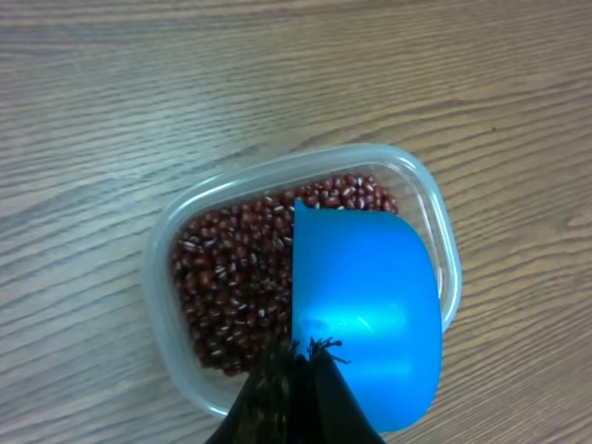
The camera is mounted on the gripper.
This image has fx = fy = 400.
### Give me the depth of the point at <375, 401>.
11.2 cm

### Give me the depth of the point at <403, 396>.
11.1 cm

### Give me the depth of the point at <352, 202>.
23.5 cm

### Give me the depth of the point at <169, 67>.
25.3 cm

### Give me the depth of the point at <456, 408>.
29.9 cm

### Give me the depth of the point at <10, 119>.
22.9 cm

